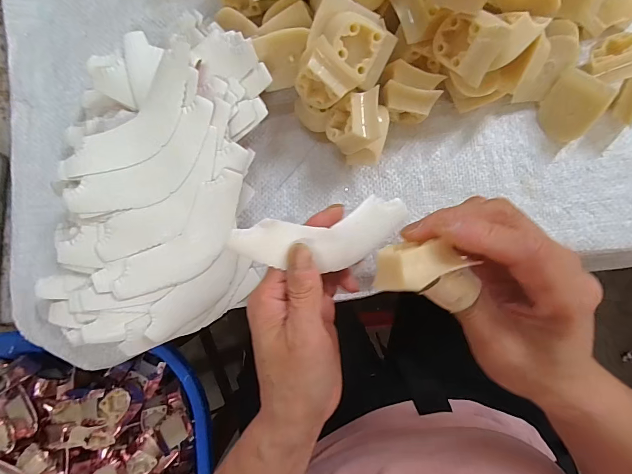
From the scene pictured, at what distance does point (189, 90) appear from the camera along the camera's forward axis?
0.782ft

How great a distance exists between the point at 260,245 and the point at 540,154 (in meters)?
0.236

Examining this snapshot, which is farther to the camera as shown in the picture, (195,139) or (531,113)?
(531,113)

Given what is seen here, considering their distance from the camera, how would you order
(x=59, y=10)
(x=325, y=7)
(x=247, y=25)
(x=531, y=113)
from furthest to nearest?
(x=59, y=10)
(x=531, y=113)
(x=247, y=25)
(x=325, y=7)

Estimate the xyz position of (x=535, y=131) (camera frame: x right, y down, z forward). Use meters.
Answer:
(0.177, -0.085, 0.286)

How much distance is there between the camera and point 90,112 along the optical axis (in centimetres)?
28.6

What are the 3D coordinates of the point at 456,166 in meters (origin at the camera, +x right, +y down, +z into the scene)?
(0.113, -0.056, 0.285)

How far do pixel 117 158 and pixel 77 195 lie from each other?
37mm

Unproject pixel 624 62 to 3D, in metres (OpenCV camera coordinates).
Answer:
(0.220, -0.125, 0.253)

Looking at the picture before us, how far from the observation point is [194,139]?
0.797 ft

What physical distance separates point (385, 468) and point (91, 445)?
0.351m

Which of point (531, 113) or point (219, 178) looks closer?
point (219, 178)

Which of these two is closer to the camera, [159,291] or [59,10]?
[159,291]

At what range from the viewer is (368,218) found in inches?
8.95

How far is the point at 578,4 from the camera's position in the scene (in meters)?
0.240

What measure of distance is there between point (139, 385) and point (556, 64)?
51.0 cm

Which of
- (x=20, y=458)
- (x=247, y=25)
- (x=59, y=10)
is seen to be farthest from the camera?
(x=20, y=458)

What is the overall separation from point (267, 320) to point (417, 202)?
15.3cm

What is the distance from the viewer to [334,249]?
0.722ft

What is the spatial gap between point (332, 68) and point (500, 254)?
15.5 cm

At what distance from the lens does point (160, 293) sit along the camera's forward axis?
26.2cm

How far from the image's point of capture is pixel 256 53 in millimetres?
251

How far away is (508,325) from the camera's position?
17.1 cm
